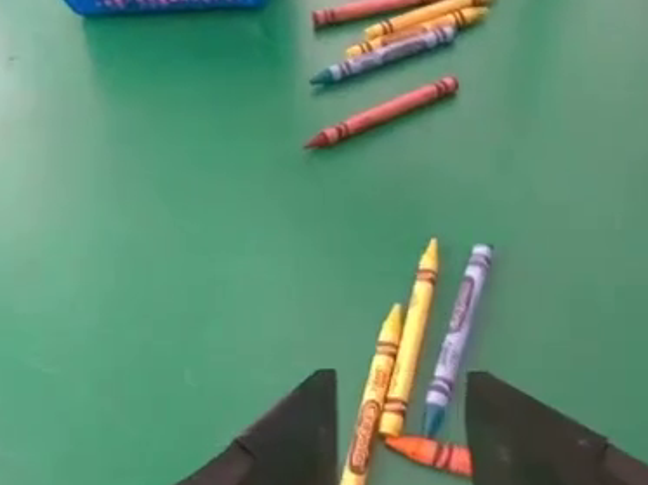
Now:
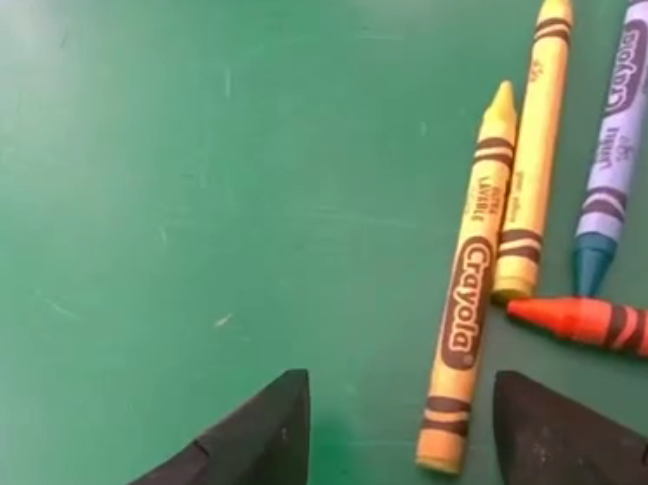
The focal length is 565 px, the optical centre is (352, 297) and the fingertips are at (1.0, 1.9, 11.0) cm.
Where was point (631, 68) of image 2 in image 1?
[463, 306]
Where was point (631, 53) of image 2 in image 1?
[464, 296]
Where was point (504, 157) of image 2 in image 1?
[391, 353]
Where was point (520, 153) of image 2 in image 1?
[400, 351]
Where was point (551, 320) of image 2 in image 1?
[406, 449]
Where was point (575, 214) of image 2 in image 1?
[426, 390]
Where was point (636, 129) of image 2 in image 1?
[462, 344]
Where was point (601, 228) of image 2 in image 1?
[437, 400]
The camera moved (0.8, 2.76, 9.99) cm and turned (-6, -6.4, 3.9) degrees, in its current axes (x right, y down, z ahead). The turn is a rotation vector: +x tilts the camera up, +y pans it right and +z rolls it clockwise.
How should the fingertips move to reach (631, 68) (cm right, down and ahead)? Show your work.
In image 1: (463, 306)
Lens distortion: small
With the camera's turn undone = (463, 306) rotated by (6, 6.4, -3.9) degrees = (529, 236)
Shift in y = 236 - 68 = 168 px
Pixels from centre = 236 - 297 = -61 px
Depth = (focal length * move down - pixels from centre * move ahead) / shift = (565 * 2.76 - (-61) * 9.99) / 168 = (1559.4 - (-609.39)) / 168 = 2168.79 / 168 = 12.9 cm
Right of the camera = (x - centre x) * depth / focal length = (631 - 352) * 12.9 / 565 = 6.4 cm
Down from the camera = (y - centre y) * depth / focal length = (68 - 297) * 12.9 / 565 = -5.2 cm
Offset = (right, down, depth) - fingertips = (6.4, -5.2, 12.9) - (1.0, 1.9, 11.0) = (5.4, -7.1, 1.9) cm
Would the fingertips close on that exact spot? no
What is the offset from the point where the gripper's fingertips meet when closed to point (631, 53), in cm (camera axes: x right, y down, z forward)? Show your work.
In image 1: (464, 296)
Lens distortion: small
With the camera's turn undone = (464, 296) rotated by (6, 6.4, -3.9) degrees = (530, 226)
Shift in y = 226 - 53 = 173 px
Pixels from centre = 226 - 297 = -71 px
Depth = (focal length * move down - pixels from centre * move ahead) / shift = (565 * 2.76 - (-71) * 9.99) / 173 = (1559.4 - (-709.29)) / 173 = 2268.69 / 173 = 13.1 cm
Right of the camera = (x - centre x) * depth / focal length = (631 - 352) * 13.1 / 565 = 6.5 cm
Down from the camera = (y - centre y) * depth / focal length = (53 - 297) * 13.1 / 565 = -5.7 cm
Offset = (right, down, depth) - fingertips = (6.5, -5.7, 13.1) - (1.0, 1.9, 11.0) = (5.5, -7.6, 2.1) cm
Would the fingertips close on that exact spot? no
